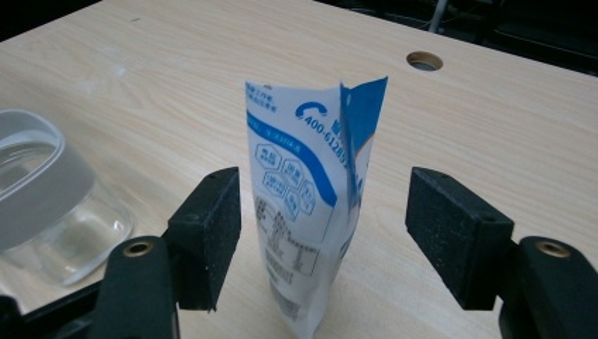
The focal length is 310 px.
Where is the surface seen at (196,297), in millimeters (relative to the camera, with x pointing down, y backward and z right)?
(30, -72, -24)

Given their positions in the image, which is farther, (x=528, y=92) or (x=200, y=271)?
(x=528, y=92)

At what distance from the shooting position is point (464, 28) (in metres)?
1.636

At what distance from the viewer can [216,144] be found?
32.1cm

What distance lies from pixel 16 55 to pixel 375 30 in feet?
1.718

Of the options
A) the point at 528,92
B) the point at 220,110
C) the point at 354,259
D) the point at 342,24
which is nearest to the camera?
the point at 354,259

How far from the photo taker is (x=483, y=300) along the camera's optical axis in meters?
0.074

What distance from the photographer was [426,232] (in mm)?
92

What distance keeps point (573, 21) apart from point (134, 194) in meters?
1.311

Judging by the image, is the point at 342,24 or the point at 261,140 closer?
the point at 261,140

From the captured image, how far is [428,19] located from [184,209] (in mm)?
2131

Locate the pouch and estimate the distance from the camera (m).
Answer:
(310, 212), 0.114 m

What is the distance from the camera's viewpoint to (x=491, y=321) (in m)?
0.215

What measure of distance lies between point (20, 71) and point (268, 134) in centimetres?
47.4

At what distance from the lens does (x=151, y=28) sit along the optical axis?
47.8cm

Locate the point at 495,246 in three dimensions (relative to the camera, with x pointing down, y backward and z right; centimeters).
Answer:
(1.8, -7.0, 4.5)

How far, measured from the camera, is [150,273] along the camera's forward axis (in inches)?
2.24

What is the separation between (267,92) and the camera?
0.111m
